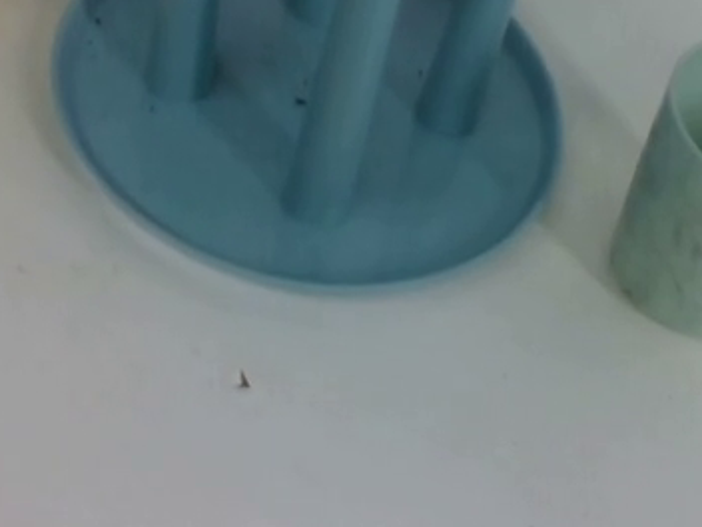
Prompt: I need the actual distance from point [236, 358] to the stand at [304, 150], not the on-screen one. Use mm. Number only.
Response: 71

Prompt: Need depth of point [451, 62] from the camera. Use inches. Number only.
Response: 17.1

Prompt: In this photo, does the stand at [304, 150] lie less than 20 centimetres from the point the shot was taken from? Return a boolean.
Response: False

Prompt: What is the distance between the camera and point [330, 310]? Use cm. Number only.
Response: 40.4

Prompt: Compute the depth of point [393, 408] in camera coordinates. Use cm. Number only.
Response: 38.8

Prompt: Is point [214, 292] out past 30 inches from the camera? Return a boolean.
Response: False

